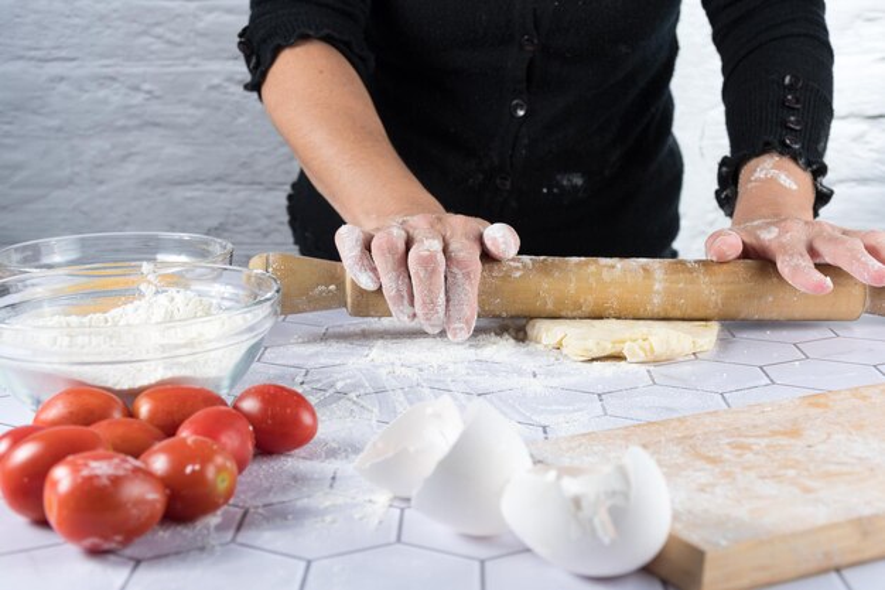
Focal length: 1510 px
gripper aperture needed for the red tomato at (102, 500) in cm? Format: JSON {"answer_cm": 3.8}
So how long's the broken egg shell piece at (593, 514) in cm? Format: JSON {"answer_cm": 5.3}
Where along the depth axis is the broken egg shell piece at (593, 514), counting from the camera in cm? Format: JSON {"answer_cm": 47.5}
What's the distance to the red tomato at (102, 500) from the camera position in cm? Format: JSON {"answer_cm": 48.0}
